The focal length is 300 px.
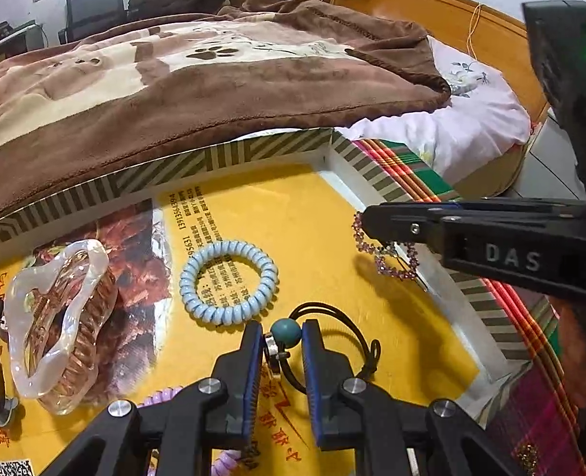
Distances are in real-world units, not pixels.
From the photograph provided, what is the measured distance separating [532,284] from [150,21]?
1641 mm

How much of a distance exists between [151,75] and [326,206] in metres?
0.529

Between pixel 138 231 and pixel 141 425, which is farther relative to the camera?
pixel 138 231

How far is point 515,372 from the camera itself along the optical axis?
0.121 metres

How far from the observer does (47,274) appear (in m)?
0.113

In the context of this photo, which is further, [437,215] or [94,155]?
[94,155]

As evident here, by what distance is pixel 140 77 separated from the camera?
493 mm

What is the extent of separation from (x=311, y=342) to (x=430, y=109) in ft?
2.129

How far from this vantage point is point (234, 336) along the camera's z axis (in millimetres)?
144

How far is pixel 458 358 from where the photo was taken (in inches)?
5.91

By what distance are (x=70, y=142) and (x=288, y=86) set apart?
406 millimetres

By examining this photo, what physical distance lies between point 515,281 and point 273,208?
165mm

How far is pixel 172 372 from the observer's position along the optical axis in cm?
12.6

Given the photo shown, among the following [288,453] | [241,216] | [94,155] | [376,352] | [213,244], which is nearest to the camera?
[288,453]

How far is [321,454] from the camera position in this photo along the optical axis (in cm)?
11.0

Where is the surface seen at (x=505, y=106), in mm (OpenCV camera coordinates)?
(658, -415, 678)

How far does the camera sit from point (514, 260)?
70mm

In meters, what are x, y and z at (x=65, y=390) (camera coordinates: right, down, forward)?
(-0.107, 0.070, 0.094)

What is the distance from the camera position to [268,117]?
0.409 meters

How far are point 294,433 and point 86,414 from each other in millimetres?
105

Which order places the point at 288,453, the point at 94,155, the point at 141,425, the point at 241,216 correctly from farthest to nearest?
1. the point at 94,155
2. the point at 241,216
3. the point at 288,453
4. the point at 141,425

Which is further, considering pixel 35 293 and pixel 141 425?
pixel 35 293

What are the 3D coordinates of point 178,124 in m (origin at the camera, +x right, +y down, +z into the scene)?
(-0.156, -0.159, 0.366)
